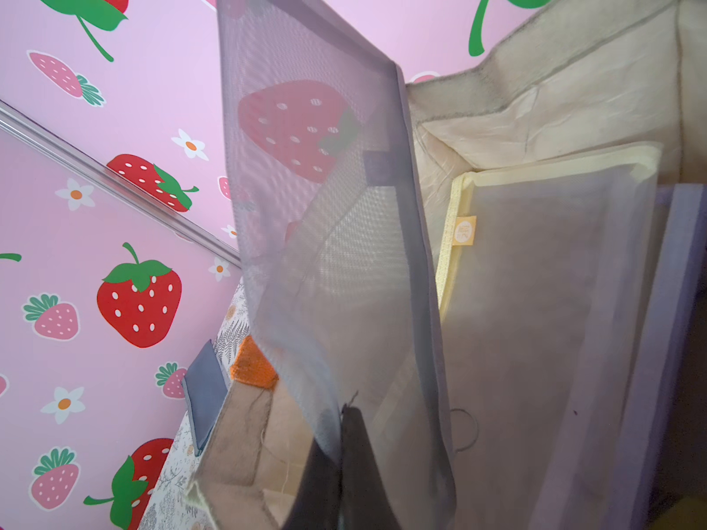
### How much distance separates the camera from the spot at pixel [251, 423]? Give it in m.
0.169 m

### For this image, determine the depth of the spot at pixel [453, 166]. Give it in m.
0.228 m

### Checking: how far is the spot at pixel [96, 284] from my camera right now? Give it in m.
0.605 m

